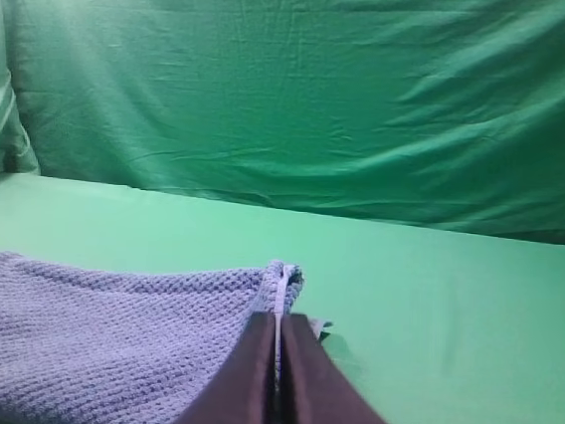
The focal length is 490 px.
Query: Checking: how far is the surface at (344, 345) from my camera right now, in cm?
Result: roughly 47.2 centimeters
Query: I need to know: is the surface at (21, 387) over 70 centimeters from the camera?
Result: nope
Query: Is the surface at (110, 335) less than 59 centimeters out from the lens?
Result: yep
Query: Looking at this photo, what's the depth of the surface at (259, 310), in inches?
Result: roughly 16.3 inches
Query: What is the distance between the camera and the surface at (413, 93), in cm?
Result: roughly 69.8 centimeters
